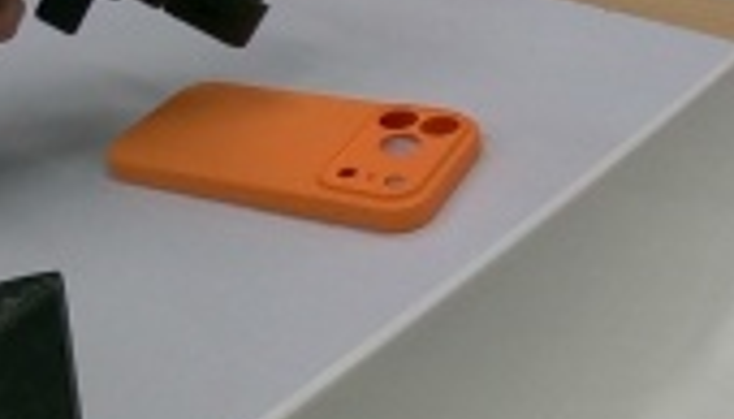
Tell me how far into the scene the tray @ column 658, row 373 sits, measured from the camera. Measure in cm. 25.0cm.
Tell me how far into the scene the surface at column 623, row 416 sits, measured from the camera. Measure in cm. 24.1cm.
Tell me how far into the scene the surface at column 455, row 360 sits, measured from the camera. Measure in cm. 17.5cm.
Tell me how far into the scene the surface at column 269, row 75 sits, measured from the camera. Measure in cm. 47.9cm.
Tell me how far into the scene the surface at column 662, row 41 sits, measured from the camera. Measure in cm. 45.4cm.
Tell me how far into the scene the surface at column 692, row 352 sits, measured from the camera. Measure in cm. 26.0cm.
